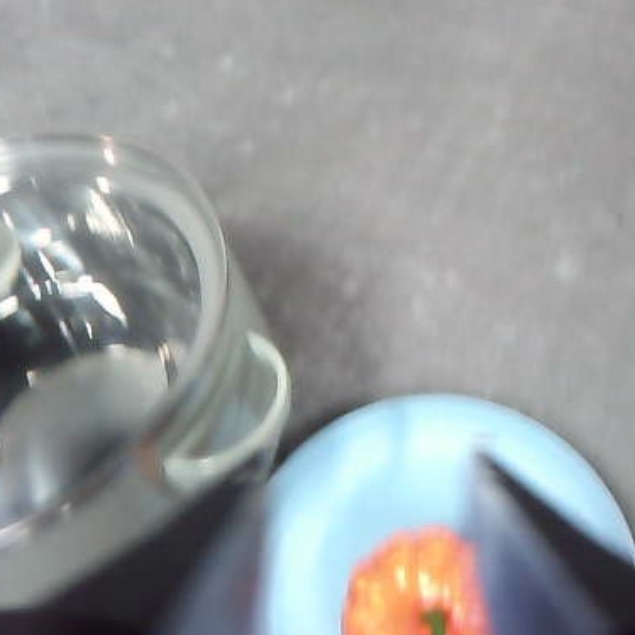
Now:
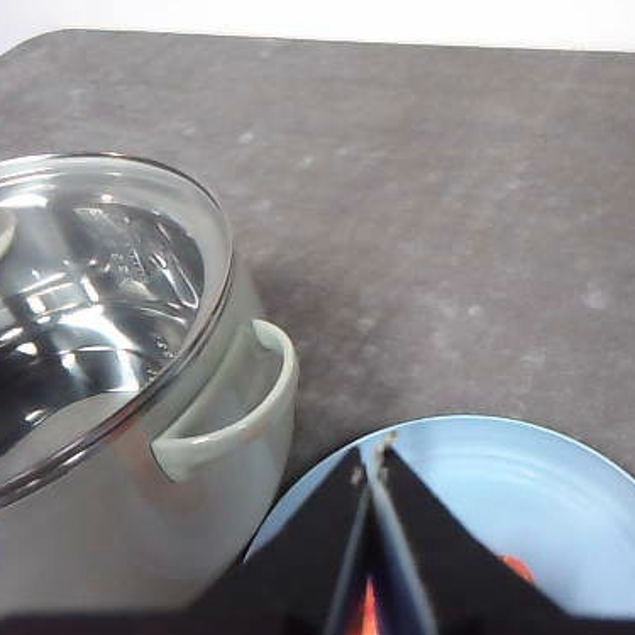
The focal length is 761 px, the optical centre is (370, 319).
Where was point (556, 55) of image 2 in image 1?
out of view
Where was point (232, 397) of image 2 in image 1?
[232, 409]
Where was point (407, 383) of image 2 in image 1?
[388, 353]
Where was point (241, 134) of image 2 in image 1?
[221, 58]
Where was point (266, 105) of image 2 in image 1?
[245, 23]
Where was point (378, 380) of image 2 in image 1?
[361, 348]
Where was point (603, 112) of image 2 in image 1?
[588, 50]
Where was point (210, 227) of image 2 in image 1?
[204, 235]
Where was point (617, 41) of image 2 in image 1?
out of view
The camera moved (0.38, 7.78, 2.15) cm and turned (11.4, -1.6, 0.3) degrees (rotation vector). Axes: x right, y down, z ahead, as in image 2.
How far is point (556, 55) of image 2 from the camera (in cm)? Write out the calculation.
In image 1: out of view, so can't triangulate
Depth ~ 72.4 cm
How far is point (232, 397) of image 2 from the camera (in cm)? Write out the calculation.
In image 1: (232, 409)
Lens distortion: small
Without the rotation = (232, 409) rotated by (-11.4, 1.6, -0.3) degrees = (249, 568)
Shift in y = 568 - 397 = 171 px
Pixels from centre = 568 - 319 = 249 px
Depth = (focal length * move down - pixels from centre * move ahead) / shift = (761 * 7.78 - 249 * 2.15) / 171 = (5920.58 - 535.35) / 171 = 5385.23 / 171 = 31.5 cm
